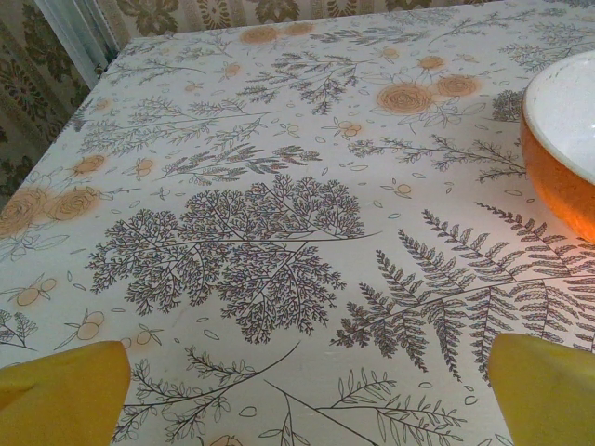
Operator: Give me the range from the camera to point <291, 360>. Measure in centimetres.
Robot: 16 cm
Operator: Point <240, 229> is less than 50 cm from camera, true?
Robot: yes
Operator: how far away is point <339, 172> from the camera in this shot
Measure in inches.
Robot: 9 in
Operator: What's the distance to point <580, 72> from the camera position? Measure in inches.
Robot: 7 in
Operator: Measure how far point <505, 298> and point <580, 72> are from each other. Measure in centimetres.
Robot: 12 cm
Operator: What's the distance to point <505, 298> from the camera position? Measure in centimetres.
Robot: 16 cm
